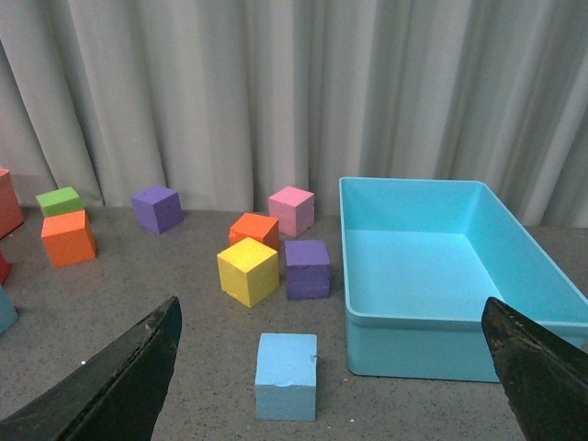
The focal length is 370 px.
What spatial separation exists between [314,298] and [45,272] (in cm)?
42.0

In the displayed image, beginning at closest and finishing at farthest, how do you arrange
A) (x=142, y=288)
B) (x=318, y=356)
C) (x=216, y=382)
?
(x=216, y=382) < (x=318, y=356) < (x=142, y=288)

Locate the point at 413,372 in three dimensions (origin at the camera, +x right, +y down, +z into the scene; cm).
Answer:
(12.6, 15.6, 38.4)

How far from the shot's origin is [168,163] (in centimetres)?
71.8

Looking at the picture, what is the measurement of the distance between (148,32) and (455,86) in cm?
51.2

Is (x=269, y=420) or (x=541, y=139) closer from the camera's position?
(x=269, y=420)

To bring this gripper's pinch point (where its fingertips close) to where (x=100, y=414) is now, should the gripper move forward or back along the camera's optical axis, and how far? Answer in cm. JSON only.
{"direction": "back", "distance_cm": 3.5}

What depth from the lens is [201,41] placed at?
22.49 inches

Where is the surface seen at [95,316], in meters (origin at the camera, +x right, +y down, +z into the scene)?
(-0.264, 0.121, 0.480)

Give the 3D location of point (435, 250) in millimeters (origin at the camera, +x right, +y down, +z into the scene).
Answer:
(234, 42, 604)

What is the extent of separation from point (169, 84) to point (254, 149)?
7.27 inches

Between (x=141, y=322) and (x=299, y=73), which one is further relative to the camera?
(x=299, y=73)

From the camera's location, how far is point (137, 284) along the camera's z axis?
21.12 inches

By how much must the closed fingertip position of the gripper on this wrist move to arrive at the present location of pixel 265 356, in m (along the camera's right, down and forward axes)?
(-0.036, 0.106, 0.255)

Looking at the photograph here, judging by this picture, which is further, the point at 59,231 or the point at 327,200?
the point at 327,200

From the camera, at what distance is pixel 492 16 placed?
575 millimetres

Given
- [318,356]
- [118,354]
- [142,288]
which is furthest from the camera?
[142,288]

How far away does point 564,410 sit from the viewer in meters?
0.073

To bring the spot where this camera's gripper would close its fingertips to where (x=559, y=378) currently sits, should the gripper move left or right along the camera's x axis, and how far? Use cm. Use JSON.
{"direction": "right", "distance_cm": 4.6}

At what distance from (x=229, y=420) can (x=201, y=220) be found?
1.343 ft

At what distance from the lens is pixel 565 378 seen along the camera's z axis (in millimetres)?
72

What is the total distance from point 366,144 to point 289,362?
440 mm

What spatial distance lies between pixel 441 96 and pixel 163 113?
19.29 inches

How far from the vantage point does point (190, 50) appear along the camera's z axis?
588 millimetres

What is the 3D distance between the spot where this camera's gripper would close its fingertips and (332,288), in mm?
428

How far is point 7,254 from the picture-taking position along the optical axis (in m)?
0.608

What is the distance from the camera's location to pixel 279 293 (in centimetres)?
51.4
